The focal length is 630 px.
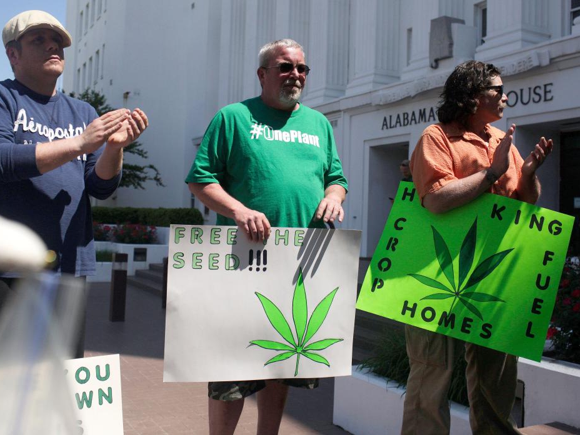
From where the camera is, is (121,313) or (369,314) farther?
(121,313)

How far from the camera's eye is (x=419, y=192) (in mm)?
2839

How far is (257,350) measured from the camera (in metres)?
2.64

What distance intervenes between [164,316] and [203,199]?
8.43m

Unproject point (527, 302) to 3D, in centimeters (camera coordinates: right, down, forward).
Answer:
(105, 38, 278)

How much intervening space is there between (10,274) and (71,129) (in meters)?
0.63

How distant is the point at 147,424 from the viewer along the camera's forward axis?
482cm

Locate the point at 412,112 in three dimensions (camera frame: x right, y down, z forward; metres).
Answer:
(2.75, -2.34, 14.03)

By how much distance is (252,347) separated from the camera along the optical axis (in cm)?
263

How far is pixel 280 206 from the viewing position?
274 centimetres

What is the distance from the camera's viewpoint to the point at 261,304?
2624 millimetres

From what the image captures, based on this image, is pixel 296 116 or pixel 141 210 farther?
pixel 141 210

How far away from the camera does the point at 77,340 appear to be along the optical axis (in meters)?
2.52

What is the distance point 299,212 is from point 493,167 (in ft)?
2.86

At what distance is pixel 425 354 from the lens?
108 inches

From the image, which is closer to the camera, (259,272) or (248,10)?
(259,272)

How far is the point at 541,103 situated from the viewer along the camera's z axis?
11.0 metres

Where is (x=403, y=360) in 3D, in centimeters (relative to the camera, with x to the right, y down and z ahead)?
(85, 106, 468)

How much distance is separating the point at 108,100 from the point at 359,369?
98.6 ft

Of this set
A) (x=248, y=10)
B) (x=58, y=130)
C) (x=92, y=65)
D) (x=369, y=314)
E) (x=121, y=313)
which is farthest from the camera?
(x=92, y=65)

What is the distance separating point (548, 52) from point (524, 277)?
9.07 m

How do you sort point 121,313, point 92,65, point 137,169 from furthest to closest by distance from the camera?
point 92,65
point 137,169
point 121,313

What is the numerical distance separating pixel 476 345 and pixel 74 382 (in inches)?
70.0
